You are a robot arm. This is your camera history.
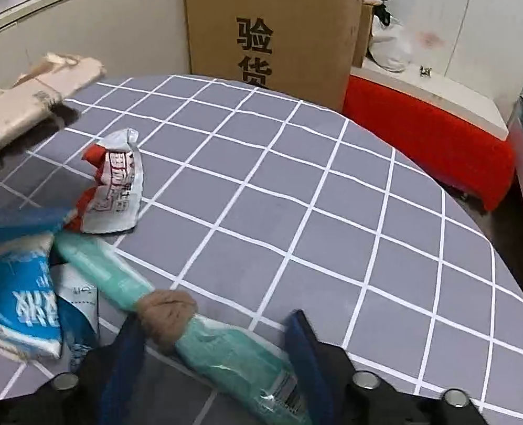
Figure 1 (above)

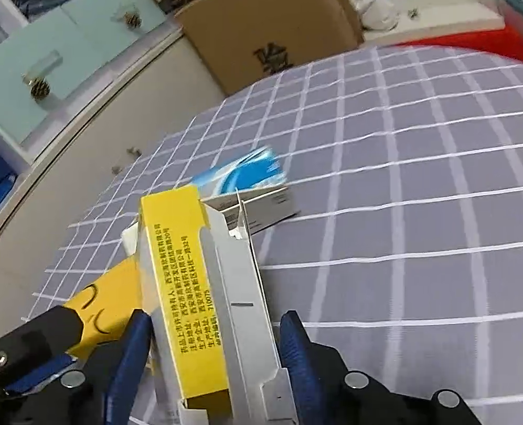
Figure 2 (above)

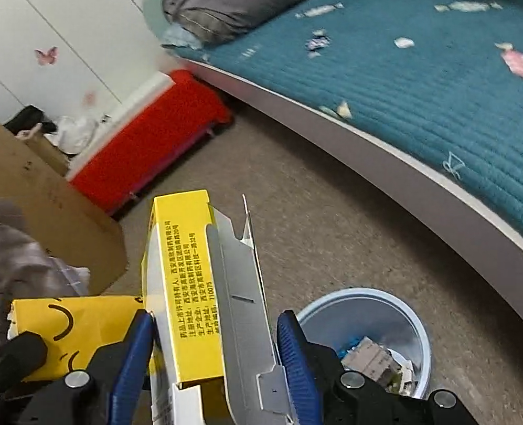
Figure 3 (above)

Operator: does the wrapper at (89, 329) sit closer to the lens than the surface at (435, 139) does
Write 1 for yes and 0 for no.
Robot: 1
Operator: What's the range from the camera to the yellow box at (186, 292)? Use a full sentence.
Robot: From the lens, the yellow box at (186, 292) is about 94 mm away.
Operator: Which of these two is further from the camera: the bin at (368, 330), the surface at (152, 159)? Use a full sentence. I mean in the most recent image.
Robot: From the camera's viewpoint, the farther of the bin at (368, 330) and the surface at (152, 159) is the surface at (152, 159).
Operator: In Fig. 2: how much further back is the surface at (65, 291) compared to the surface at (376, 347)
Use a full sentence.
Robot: Depth-wise, the surface at (65, 291) exceeds the surface at (376, 347) by 146 mm.
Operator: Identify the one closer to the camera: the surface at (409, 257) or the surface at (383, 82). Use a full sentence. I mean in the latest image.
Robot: Between the surface at (409, 257) and the surface at (383, 82), the lens is nearest to the surface at (383, 82).
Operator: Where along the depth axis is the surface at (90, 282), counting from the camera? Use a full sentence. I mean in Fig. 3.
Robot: In camera coordinates, the surface at (90, 282) has a depth of 1216 mm.
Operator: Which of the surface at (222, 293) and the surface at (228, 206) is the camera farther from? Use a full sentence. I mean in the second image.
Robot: Comparing the surface at (228, 206) and the surface at (222, 293), the more distant object is the surface at (228, 206).
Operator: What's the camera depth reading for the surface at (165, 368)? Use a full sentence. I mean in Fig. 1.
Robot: The z-distance from the camera to the surface at (165, 368) is 108 mm.
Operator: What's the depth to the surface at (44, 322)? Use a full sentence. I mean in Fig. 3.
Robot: In camera coordinates, the surface at (44, 322) has a depth of 129 mm.
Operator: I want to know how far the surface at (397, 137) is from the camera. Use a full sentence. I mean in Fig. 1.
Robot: The distance between the camera and the surface at (397, 137) comes out to 1170 mm.
